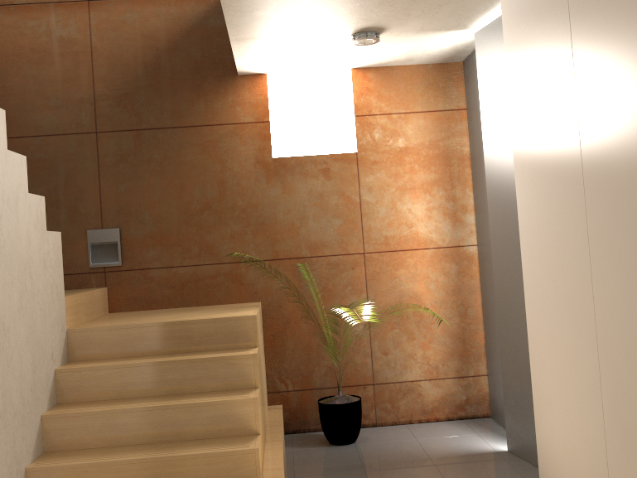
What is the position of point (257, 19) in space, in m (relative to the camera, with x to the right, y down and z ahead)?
(-0.33, -1.18, 3.93)

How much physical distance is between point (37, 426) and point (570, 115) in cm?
278

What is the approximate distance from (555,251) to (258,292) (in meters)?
2.46

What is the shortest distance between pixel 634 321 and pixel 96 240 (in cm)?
366

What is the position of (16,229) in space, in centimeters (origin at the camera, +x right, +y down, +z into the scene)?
(-140, -5, 339)

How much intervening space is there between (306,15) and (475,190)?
1.89m

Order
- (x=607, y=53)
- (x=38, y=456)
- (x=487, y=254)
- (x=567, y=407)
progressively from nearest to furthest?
(x=607, y=53) → (x=567, y=407) → (x=38, y=456) → (x=487, y=254)

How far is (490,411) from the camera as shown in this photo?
5.20 metres

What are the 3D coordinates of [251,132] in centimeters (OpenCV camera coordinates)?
(-47, -75, 514)

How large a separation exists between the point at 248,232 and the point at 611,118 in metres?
3.02

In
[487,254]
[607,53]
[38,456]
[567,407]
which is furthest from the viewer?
[487,254]

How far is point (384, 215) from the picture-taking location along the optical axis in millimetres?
5183

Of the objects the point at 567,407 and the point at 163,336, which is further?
the point at 163,336

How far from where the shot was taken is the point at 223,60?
202 inches

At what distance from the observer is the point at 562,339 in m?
3.16

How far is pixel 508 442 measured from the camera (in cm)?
437

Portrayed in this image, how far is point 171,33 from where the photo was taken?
16.8 ft

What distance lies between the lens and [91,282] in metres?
5.07

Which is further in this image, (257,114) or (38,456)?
(257,114)

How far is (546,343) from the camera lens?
3352 millimetres

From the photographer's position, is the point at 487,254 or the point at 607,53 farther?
the point at 487,254

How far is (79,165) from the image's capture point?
5074mm

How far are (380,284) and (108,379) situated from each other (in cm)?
207
